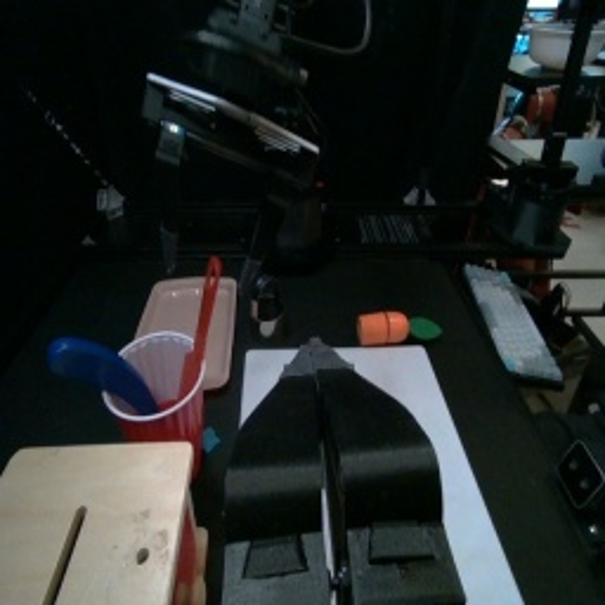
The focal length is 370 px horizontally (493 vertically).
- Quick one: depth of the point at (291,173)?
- About 288 mm.
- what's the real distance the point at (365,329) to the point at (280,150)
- They're about 318 mm apart.
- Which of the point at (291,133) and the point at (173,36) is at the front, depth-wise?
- I'd say the point at (291,133).
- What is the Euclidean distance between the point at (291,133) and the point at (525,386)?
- Roughly 535 mm.
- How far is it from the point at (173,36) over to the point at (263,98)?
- Roughly 684 mm in a straight line.
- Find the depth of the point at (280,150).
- Looks like 283 mm.
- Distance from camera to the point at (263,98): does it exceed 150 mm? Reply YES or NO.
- YES.
